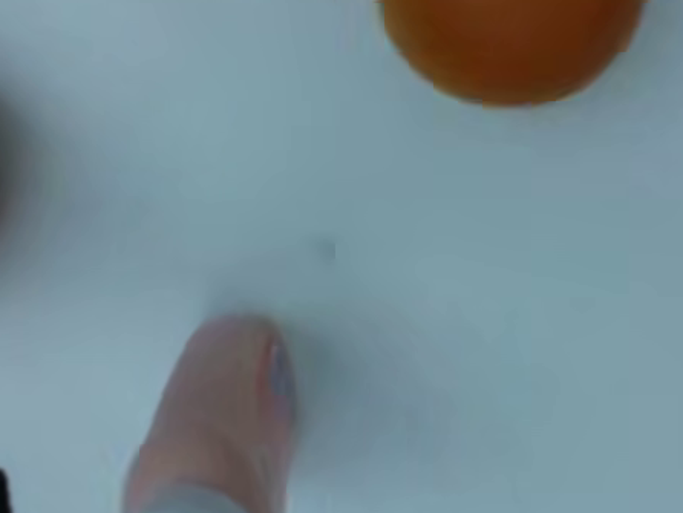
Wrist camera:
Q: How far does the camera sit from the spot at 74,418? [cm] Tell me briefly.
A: Depth: 30.2 cm.
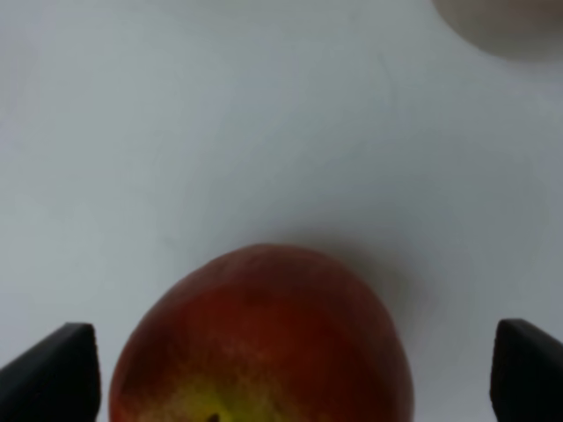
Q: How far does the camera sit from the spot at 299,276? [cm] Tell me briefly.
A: Depth: 14.5 cm.
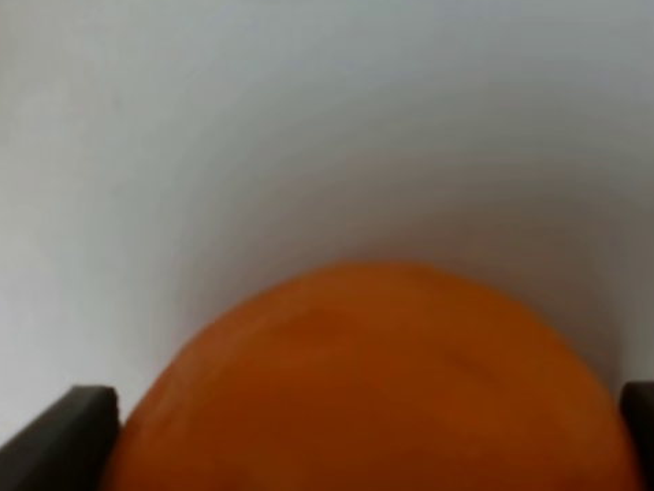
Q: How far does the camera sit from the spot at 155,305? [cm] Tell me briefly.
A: Depth: 15.3 cm.
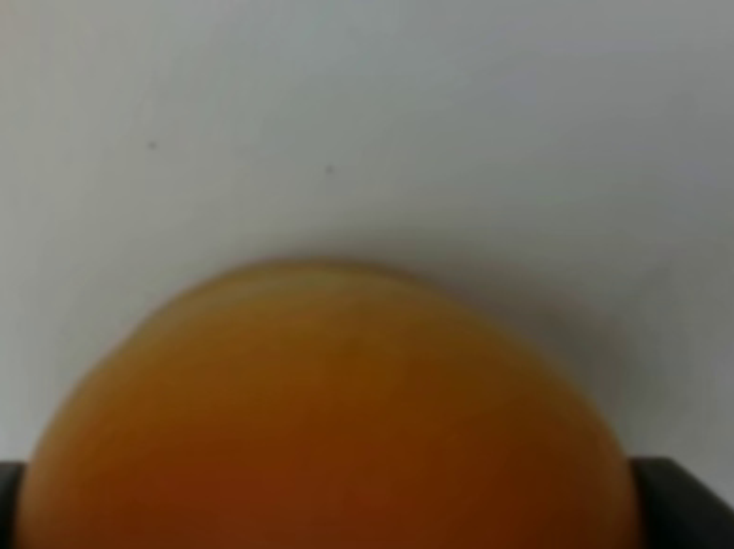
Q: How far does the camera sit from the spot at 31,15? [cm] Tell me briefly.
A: Depth: 13.2 cm.
